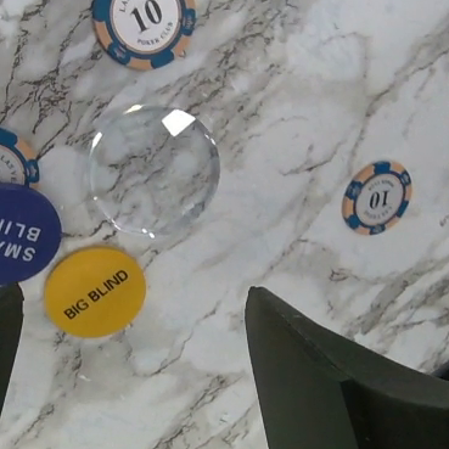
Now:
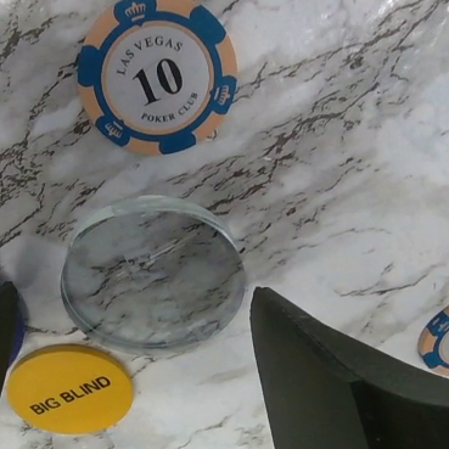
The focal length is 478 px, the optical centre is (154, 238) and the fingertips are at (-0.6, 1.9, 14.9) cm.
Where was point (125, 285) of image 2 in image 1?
[134, 178]
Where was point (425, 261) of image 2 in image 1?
[333, 139]
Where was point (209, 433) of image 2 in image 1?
[207, 322]
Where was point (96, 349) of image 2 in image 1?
[114, 248]
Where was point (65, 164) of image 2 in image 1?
[85, 85]
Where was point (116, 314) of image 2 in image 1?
[128, 205]
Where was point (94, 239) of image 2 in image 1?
[109, 140]
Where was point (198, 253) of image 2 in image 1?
[184, 145]
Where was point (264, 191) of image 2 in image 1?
[221, 94]
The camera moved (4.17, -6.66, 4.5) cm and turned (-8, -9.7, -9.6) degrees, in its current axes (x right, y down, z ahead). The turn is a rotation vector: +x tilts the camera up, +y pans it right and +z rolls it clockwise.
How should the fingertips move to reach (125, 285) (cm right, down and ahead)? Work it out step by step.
In image 1: (134, 178)
Lens distortion: small
With the camera's turn undone = (134, 178) rotated by (8, 9.7, 9.6) degrees = (232, 112)
Shift in y = 112 - 285 = -173 px
Pixels from centre = 112 - 238 = -126 px
Depth = (focal length × move down - pixels from centre × move ahead) / shift = (478 × (-6.66) - (-126) × 4.5) / (-173) = (-3183.48 - (-567)) / (-173) = -2616.48 / (-173) = 15.1 cm
Right of the camera = (x - centre x) × depth / focal length = (125 - 154) × 15.1 / 478 = -0.9 cm
Down from the camera = (y - centre y) × depth / focal length = (285 - 238) × 15.1 / 478 = 1.5 cm
Offset = (right, down, depth) - fingertips = (-0.9, 1.5, 15.1) - (-0.6, 1.9, 14.9) = (-0.3, -0.4, 0.2) cm
If I closed now, would that point be between the fingertips? yes
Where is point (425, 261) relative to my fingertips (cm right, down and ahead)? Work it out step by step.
In image 1: (333, 139)
Lens distortion: small
With the camera's turn undone = (333, 139) rotated by (8, 9.7, 9.6) degrees = (464, 98)
Shift in y = 98 - 261 = -163 px
Pixels from centre = 98 - 238 = -140 px
Depth = (focal length × move down - pixels from centre × move ahead) / shift = (478 × (-6.66) - (-140) × 4.5) / (-163) = (-3183.48 - (-630)) / (-163) = -2553.48 / (-163) = 15.7 cm
Right of the camera = (x - centre x) × depth / focal length = (425 - 154) × 15.7 / 478 = 8.9 cm
Down from the camera = (y - centre y) × depth / focal length = (261 - 238) × 15.7 / 478 = 0.8 cm
Offset = (right, down, depth) - fingertips = (8.9, 0.8, 15.7) - (-0.6, 1.9, 14.9) = (9.5, -1.1, 0.8) cm
If I closed now, would that point be between the fingertips? no
